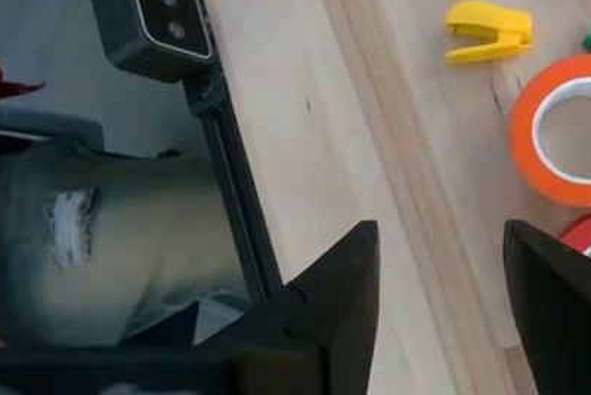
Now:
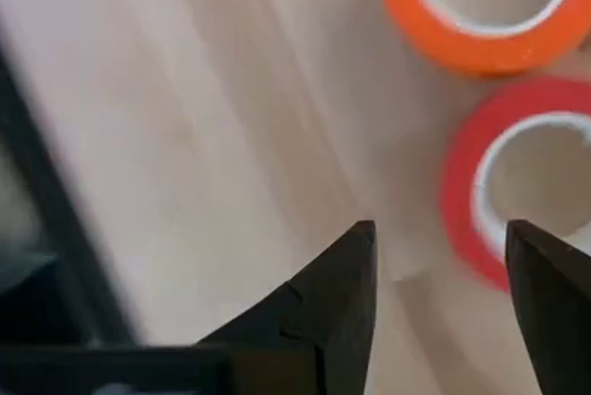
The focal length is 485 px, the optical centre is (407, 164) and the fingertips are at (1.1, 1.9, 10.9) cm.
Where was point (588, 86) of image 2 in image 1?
out of view
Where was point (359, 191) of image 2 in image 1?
[482, 283]
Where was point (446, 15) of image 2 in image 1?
[551, 166]
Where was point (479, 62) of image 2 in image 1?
[570, 199]
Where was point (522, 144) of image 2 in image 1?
out of view
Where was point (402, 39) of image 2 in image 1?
[516, 177]
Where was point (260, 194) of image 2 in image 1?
[413, 281]
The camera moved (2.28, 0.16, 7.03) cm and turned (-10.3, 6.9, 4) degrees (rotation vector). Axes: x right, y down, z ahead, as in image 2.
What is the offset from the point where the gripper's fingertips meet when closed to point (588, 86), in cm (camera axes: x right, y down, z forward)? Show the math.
In image 1: out of view, so can't triangulate
Depth by eye ≈ 12.2 cm
Right of the camera = (x − centre x) × depth / focal length = (588 − 407) × 12.2 / 485 = 4.6 cm
Down from the camera = (y − centre y) × depth / focal length = (86 − 164) × 12.2 / 485 = -2.0 cm
Offset = (right, down, depth) − fingertips = (4.6, -2.0, 12.2) − (1.1, 1.9, 10.9) = (3.5, -3.9, 1.3) cm
Would the fingertips close on that exact spot? no
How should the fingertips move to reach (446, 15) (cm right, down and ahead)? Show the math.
In image 1: (551, 166)
Lens distortion: small
Without the rotation = (551, 166) rotated by (10.3, -6.9, -4) degrees = (488, 71)
Shift in y = 71 − 15 = 56 px
Pixels from centre = 71 − 164 = -93 px
Depth = (focal length × move down − pixels from centre × move ahead) / shift = (485 × 0.16 − (-93) × 7.03) / 56 = (77.6 − (-653.79)) / 56 = 731.39 / 56 = 13.1 cm
Right of the camera = (x − centre x) × depth / focal length = (446 − 407) × 13.1 / 485 = 1.1 cm
Down from the camera = (y − centre y) × depth / focal length = (15 − 164) × 13.1 / 485 = -4.0 cm
Offset = (right, down, depth) − fingertips = (1.1, -4.0, 13.1) − (1.1, 1.9, 10.9) = (0.0, -5.9, 2.2) cm
Would the fingertips close on that exact spot? no
